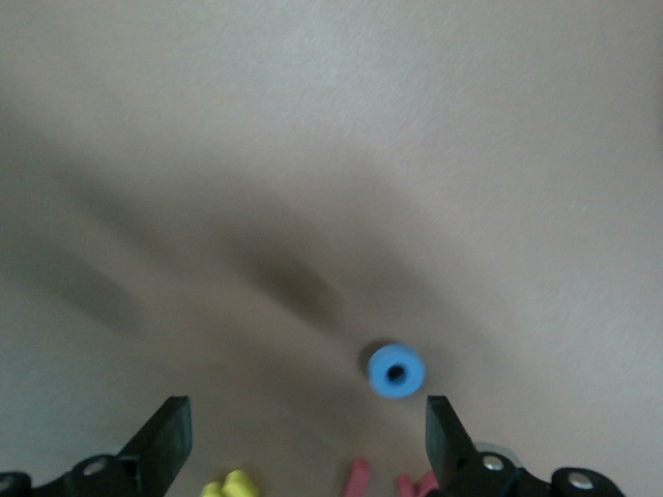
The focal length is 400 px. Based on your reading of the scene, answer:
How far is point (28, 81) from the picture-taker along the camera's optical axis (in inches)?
6.17

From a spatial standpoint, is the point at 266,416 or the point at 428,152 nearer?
the point at 428,152

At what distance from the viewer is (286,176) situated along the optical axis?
0.17 m

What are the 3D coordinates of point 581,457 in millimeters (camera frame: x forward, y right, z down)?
(212, 131, 109)

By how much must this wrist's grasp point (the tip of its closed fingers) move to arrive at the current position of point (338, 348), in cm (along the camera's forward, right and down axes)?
(2.7, 1.2, -1.7)

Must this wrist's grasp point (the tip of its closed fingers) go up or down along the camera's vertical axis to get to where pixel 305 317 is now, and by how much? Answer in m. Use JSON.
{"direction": "up", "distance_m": 0.032}

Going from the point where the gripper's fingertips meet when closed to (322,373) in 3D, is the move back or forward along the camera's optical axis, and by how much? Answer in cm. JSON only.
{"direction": "forward", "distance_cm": 3.1}

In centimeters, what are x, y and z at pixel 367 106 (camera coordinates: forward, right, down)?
(16.2, 1.3, -5.9)

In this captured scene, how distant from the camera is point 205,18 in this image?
0.15 m

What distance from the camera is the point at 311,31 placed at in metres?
0.15

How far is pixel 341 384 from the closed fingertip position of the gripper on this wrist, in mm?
35

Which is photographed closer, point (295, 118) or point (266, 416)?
point (295, 118)

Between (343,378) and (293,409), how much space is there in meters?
0.03

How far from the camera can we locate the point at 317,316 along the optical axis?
18.7cm

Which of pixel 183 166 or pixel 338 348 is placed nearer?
pixel 183 166

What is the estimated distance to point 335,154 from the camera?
0.17 metres

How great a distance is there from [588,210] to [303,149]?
128 millimetres

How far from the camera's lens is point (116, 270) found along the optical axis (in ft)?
0.59

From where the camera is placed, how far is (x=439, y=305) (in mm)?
187

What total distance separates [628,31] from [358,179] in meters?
0.12

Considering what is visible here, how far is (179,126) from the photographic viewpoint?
163 millimetres

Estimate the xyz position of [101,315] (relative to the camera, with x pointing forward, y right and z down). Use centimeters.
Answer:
(18.4, -10.8, 2.9)

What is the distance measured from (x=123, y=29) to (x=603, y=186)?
0.678 feet

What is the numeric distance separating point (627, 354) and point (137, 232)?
238 millimetres

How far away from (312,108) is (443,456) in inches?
5.29
